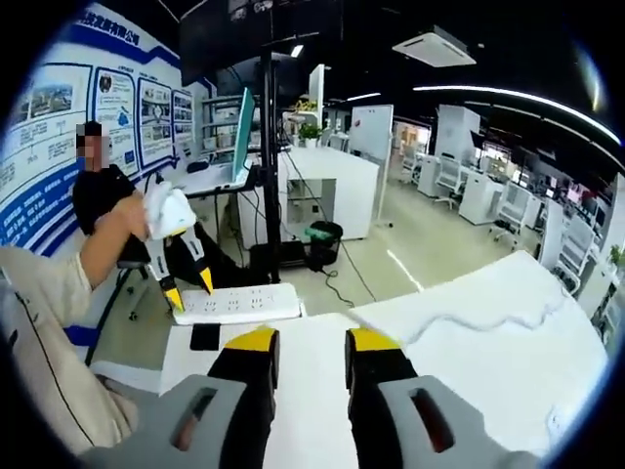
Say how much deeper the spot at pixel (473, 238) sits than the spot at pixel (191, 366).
Roughly 1.95 m

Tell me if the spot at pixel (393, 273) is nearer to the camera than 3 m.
Yes

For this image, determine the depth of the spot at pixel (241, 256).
Roughly 1.76 m

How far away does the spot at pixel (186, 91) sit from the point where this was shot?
Roughly 2.37 m

